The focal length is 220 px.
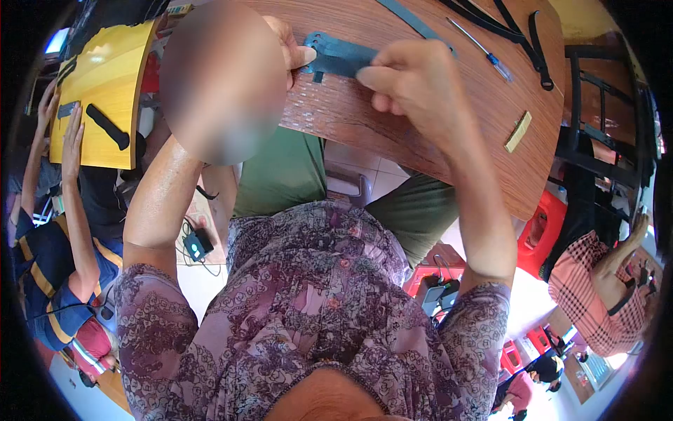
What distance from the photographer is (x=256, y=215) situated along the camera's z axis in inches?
13.56

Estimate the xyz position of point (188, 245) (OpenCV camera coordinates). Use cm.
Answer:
(-45.8, 11.3, 52.4)

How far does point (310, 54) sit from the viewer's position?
0.178m

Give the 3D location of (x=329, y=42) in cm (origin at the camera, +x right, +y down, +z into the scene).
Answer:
(-1.2, -17.6, 18.2)

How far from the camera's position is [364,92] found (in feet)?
0.683

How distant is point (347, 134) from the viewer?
22.5 cm

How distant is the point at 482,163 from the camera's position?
5.31 inches

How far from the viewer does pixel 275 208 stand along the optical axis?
1.121ft

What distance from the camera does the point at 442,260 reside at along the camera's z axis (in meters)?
0.544

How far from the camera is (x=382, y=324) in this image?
200 mm

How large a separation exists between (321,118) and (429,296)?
52.2 cm

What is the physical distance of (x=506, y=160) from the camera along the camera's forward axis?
0.249 m

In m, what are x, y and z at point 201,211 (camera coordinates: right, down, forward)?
(-0.412, 0.009, 0.542)
